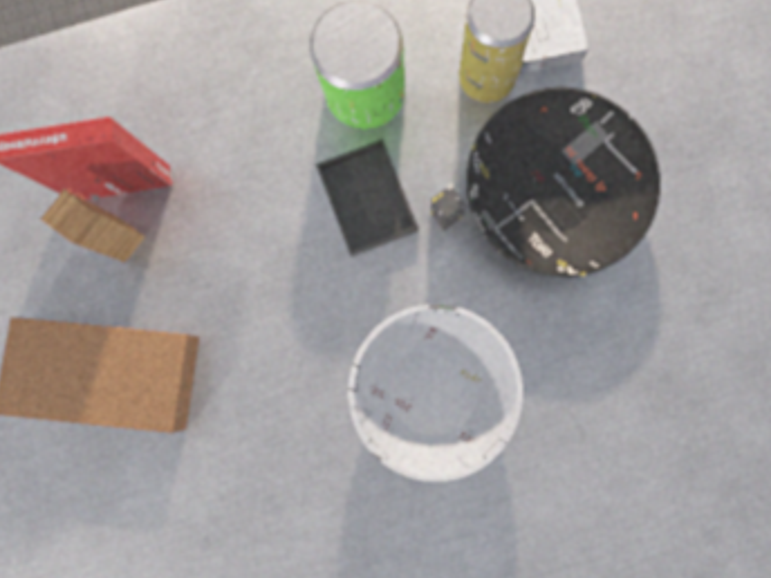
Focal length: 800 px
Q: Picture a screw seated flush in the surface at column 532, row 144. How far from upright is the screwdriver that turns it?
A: 26 degrees
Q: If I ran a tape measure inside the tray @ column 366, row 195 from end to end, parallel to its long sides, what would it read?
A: 8.0cm
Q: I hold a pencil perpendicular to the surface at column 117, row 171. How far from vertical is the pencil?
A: 90 degrees
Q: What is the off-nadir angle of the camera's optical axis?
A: 6 degrees
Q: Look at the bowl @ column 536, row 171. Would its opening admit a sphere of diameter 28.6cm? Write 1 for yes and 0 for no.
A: 0
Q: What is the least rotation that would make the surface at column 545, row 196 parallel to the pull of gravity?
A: 90 degrees
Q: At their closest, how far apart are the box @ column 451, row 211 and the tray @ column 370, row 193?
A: 1.5cm
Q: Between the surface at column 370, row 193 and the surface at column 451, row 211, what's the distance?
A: 9.4cm
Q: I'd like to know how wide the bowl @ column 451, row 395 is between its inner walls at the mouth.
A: 12.7cm
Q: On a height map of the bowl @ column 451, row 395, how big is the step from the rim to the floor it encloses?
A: 6.4cm
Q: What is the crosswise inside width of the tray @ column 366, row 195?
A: 5.7cm
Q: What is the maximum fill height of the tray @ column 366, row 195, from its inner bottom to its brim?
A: 1.3cm
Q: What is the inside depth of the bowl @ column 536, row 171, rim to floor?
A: 4.9cm
